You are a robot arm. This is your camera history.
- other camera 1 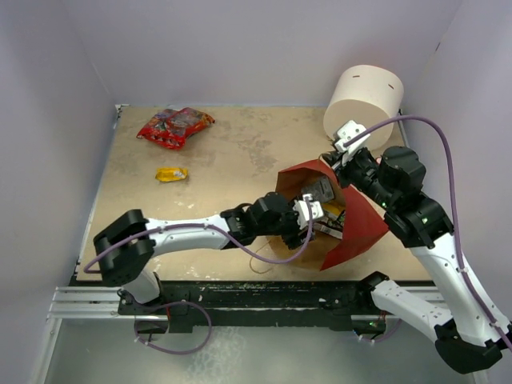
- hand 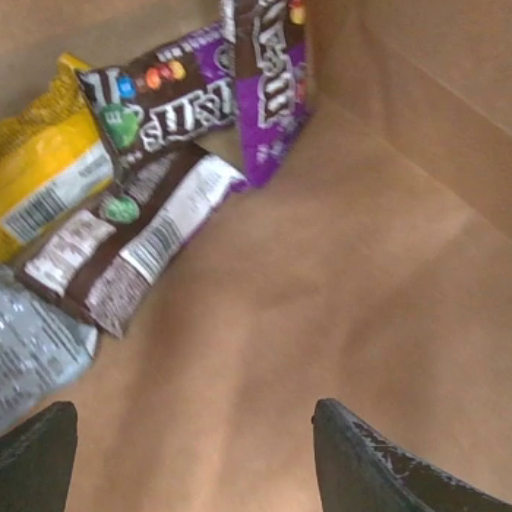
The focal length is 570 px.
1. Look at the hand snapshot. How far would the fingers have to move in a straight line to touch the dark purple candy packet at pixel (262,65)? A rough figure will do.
17 cm
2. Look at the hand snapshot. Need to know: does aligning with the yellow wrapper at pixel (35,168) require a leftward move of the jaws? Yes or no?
Yes
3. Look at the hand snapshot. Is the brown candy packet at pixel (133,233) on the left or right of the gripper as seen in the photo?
Left
